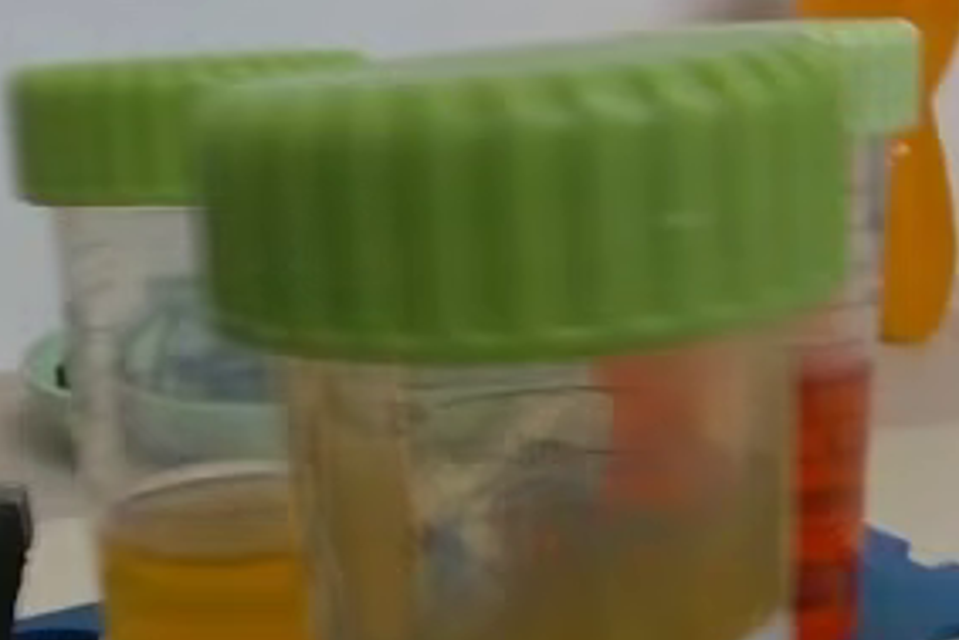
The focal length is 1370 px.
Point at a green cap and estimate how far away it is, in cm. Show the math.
Pixel: (567, 198)
Opposite edges: (208, 234), (849, 176)
Apparent span = √((849 − 208)² + (234 − 176)²) = 644 px
Physical span ≈ 3.0 cm
Depth = focal length × physical span ÷ apparent span = 1370 × 3.0 ÷ 644 = 6.4 cm
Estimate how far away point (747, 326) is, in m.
0.061
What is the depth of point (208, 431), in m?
0.131
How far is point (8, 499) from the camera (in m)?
0.098
